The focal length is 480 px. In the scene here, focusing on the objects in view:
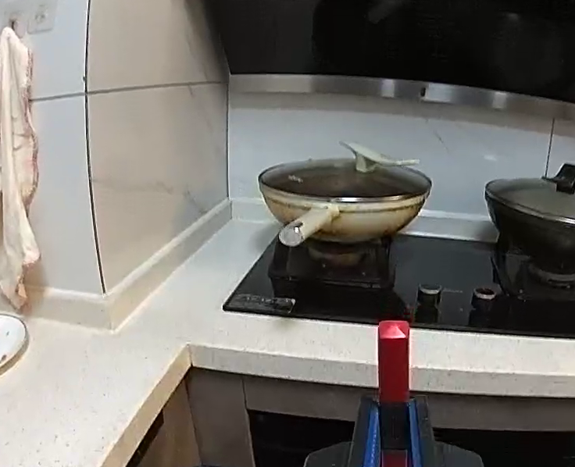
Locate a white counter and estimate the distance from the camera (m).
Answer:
[79,402], 0.550 m

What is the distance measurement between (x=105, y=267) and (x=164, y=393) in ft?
0.73

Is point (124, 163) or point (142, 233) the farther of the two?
point (142, 233)

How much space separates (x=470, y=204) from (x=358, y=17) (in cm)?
52.8

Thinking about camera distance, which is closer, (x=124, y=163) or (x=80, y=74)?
(x=80, y=74)

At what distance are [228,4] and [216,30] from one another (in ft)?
0.38

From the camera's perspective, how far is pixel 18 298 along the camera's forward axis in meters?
0.72

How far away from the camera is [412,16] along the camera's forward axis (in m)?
0.88

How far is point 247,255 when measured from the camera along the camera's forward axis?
101.3 cm

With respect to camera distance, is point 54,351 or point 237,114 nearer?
point 54,351

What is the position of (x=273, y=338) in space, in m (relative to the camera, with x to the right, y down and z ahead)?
(-0.022, 0.153, 0.697)

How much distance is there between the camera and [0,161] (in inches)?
25.24

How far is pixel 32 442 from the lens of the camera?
0.47 m

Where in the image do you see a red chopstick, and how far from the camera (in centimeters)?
(393, 371), 10.7 centimeters

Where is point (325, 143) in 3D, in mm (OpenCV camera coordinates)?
(87, -220, 1158)

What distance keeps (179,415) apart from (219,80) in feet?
2.48

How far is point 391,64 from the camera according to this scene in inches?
38.50

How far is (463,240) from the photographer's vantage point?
42.46 inches

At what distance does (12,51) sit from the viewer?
60.7 cm
